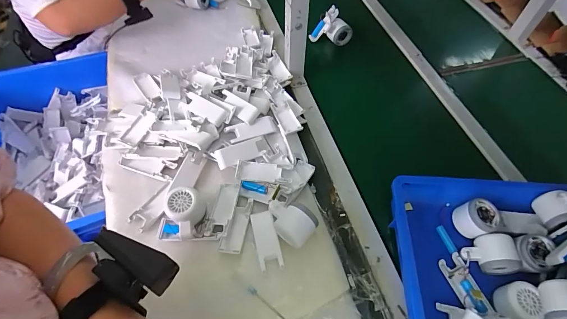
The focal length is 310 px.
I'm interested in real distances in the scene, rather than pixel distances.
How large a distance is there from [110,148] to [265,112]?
31.5 cm

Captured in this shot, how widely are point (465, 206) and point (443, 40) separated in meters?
0.727

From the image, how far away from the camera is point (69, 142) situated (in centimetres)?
84.1

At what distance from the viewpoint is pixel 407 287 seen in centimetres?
50.3

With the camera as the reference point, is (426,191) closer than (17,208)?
No

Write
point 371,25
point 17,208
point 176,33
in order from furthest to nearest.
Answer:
1. point 371,25
2. point 176,33
3. point 17,208

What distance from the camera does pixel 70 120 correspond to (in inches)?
36.33

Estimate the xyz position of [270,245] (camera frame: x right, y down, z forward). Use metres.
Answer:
(-0.020, 0.139, 0.513)

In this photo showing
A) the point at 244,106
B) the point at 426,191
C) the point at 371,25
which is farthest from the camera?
the point at 371,25

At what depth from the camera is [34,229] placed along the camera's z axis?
306mm

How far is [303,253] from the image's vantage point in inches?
20.44

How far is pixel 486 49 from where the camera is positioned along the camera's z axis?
95.0cm

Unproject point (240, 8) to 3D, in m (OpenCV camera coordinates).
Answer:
(-0.125, -0.443, 0.899)

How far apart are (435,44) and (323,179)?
0.762 m

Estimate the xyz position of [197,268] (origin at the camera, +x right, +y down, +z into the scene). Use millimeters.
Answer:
(-133, 168, 496)

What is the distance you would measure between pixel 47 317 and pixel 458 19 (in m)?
1.191

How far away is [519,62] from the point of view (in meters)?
0.822

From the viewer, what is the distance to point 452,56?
1.001 metres

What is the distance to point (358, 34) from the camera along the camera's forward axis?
3.074 feet

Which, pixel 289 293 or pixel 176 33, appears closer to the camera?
pixel 289 293

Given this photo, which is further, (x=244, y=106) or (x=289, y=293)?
(x=244, y=106)

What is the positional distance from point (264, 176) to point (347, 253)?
0.658 ft

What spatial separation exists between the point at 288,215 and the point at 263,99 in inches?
11.50
